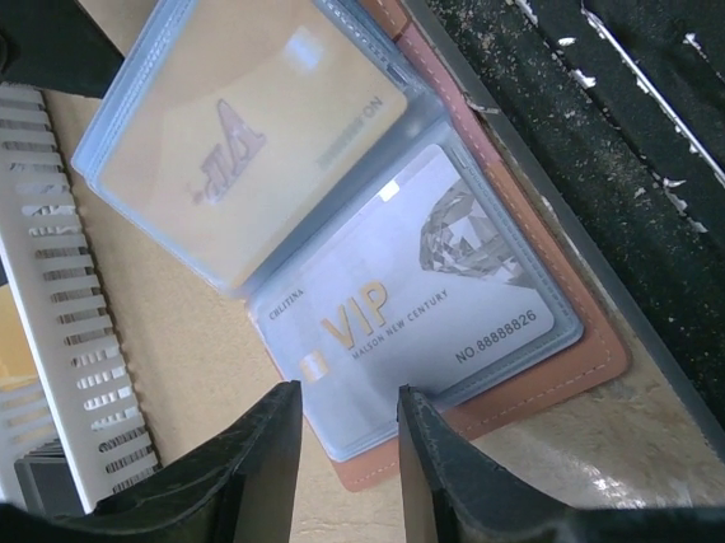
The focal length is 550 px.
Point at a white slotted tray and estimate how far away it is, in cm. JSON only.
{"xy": [65, 274], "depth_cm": 23.8}
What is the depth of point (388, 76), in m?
0.134
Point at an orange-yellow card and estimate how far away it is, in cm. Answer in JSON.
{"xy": [237, 127], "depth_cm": 14.8}
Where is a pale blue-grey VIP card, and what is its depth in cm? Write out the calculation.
Location: (415, 299)
Opposite edges: (341, 216), (464, 402)
Apparent size = √((464 - 341)² + (402 - 216)²) = 223 px
True size ≈ 6.1 cm
Depth = focal length · true size / apparent size = 550 · 6.1 / 223 = 15.0 cm
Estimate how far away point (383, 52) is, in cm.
13.4
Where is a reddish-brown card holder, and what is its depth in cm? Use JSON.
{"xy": [561, 382], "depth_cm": 13.6}
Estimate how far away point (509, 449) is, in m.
0.152
